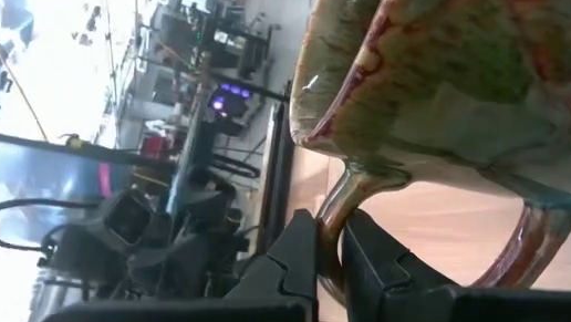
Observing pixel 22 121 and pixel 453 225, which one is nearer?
pixel 453 225

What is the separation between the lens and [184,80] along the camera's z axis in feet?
15.213

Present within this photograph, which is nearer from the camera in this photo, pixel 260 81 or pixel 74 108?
pixel 74 108

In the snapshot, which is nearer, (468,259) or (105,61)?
(468,259)

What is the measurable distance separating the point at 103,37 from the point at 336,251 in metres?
4.923

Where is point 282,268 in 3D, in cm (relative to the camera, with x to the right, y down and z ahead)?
(-0.1, 2.0, 6.8)

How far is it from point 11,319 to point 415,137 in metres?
4.823

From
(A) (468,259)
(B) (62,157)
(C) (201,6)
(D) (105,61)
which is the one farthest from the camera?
(C) (201,6)

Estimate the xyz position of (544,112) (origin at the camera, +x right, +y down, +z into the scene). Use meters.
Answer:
(0.057, -0.011, 0.078)

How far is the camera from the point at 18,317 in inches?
144.82

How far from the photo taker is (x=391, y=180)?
9.8 centimetres

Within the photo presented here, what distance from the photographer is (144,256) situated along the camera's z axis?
0.339m

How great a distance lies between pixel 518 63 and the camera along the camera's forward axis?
74 millimetres

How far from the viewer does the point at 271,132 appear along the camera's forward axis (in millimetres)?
696

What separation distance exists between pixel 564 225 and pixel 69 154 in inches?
31.82

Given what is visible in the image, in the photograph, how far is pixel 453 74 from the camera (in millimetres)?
77

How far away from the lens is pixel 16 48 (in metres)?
3.634

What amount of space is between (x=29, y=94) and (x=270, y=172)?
13.571ft

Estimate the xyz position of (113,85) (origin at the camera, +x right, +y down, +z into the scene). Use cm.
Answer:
(-203.8, -89.1, 423.1)

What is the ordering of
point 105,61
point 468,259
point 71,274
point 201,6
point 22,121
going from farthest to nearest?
point 201,6 > point 105,61 > point 22,121 > point 71,274 > point 468,259

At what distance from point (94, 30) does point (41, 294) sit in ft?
9.952

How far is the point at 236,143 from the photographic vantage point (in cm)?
545.7

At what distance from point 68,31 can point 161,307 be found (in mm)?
4918
